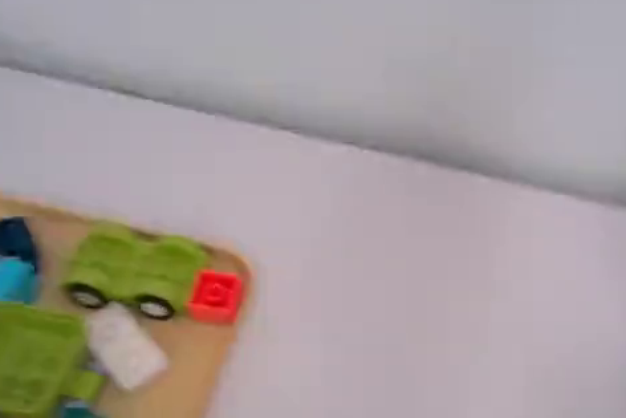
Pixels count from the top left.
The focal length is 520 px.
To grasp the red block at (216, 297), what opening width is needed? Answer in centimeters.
~3.6 centimeters
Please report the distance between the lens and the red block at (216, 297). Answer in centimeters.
~37.3 centimeters
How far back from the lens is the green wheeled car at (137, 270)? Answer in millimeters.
~375 millimeters
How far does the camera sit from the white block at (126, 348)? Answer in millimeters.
~351 millimeters
